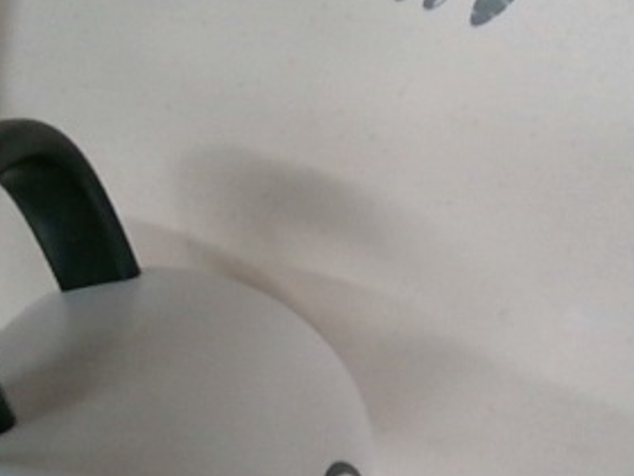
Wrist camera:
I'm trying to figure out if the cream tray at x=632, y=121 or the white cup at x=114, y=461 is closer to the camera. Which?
white cup
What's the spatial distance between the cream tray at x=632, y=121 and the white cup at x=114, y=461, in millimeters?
131
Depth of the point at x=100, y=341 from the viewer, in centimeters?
14.4
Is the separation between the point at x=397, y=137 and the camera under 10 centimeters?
no
